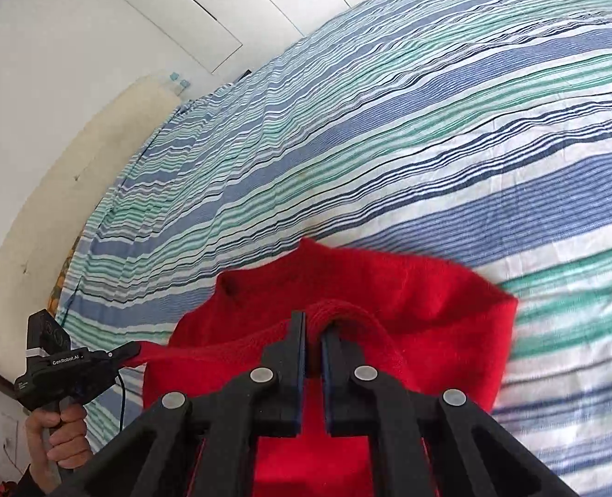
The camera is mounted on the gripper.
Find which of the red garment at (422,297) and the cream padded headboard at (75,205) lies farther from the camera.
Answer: The cream padded headboard
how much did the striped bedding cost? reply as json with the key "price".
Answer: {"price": "can't tell from the photo"}
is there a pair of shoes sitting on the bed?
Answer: no, no shoes there
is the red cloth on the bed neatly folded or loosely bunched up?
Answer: it's loosely bunched up, with part of it being pulled up by the grippers.
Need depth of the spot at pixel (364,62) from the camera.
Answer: ~17.9 inches
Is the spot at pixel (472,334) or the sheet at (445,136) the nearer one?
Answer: The spot at pixel (472,334)
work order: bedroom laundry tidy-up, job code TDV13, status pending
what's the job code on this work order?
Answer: TDV13
